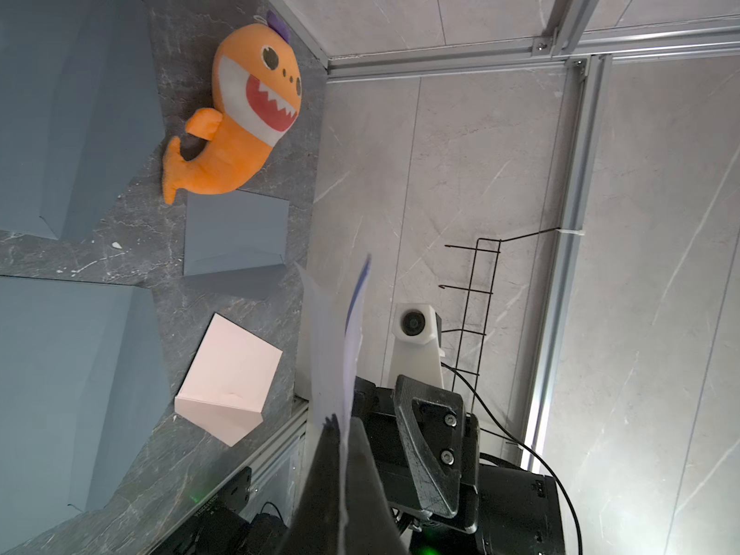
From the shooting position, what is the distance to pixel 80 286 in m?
0.26

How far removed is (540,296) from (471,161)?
0.887ft

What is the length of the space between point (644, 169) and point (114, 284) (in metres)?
0.76

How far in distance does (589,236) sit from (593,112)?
0.19 meters

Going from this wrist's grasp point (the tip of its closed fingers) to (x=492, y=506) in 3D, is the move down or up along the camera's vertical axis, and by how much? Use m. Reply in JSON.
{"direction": "down", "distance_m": 0.103}

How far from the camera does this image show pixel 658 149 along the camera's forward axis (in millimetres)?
534

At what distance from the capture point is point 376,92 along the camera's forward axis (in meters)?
0.67

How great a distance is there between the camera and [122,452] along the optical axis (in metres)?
0.33

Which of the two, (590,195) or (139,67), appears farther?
(590,195)

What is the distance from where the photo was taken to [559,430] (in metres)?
0.61

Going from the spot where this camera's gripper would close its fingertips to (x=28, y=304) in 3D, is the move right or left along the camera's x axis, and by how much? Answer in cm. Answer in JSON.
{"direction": "left", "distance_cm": 27.1}

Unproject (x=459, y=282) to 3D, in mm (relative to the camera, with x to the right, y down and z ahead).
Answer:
(177, 8, 647)

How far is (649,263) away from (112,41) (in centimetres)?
76.7

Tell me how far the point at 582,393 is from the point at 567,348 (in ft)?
0.25

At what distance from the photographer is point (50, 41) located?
0.701ft

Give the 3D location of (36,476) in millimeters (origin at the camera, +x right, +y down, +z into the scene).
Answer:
(-297, 166, 254)

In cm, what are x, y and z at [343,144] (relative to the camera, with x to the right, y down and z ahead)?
(-6.5, -29.0, 70.6)

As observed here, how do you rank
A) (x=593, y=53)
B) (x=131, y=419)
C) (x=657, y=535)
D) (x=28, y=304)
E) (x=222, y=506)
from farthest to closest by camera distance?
(x=657, y=535) > (x=593, y=53) > (x=222, y=506) > (x=131, y=419) > (x=28, y=304)

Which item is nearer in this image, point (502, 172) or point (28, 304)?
point (28, 304)

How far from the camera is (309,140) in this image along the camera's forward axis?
1.956 feet

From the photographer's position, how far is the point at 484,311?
0.63 metres

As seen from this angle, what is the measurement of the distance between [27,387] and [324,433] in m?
0.32

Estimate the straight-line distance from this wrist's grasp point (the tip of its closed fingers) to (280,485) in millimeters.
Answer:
734

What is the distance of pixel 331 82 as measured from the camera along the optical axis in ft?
2.30

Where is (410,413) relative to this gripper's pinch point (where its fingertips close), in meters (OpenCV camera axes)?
(0.029, 0.019, 0.069)

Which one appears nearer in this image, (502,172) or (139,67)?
(139,67)

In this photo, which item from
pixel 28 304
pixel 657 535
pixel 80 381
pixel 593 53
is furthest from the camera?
pixel 657 535
